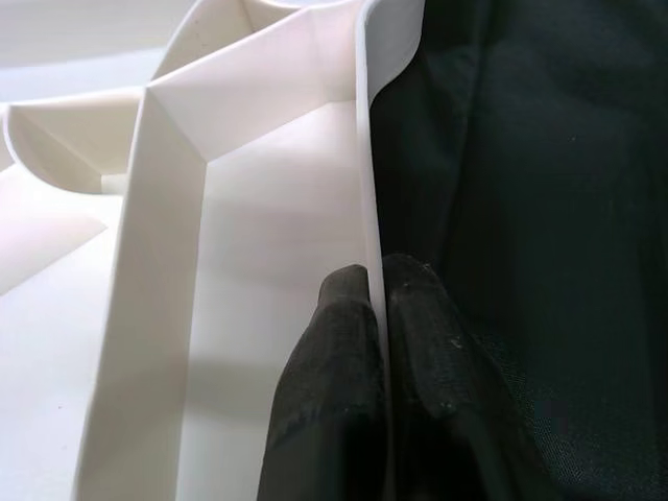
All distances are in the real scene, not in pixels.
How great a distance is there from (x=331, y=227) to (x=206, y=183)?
5.1cm

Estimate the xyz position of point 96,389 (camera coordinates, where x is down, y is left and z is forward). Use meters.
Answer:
(0.028, 0.049, 0.086)

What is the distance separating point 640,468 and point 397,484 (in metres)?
0.06

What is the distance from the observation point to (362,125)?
93 mm

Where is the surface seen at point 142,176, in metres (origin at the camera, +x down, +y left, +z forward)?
(-0.021, 0.057, 0.123)

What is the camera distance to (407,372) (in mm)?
61

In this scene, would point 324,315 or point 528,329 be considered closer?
point 324,315

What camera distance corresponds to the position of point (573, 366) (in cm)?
9.6

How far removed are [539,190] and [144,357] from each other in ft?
0.37

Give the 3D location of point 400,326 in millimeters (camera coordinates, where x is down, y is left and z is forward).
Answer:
(12, -10, 67)

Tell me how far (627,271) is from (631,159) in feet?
0.11

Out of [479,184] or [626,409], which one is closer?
[626,409]

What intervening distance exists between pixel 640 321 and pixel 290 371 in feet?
0.27

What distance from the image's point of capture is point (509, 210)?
117 millimetres

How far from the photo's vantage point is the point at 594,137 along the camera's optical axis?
0.12 meters

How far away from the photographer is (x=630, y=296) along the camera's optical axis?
10.1 cm

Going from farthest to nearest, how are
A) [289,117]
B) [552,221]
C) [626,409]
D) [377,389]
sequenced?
[289,117]
[552,221]
[626,409]
[377,389]

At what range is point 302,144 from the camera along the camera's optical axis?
14.3cm

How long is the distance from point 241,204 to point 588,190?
0.10 meters

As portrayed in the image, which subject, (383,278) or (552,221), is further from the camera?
(552,221)

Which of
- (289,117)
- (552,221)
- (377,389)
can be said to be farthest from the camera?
(289,117)

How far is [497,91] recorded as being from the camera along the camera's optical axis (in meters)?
0.14

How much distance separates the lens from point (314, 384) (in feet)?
0.20
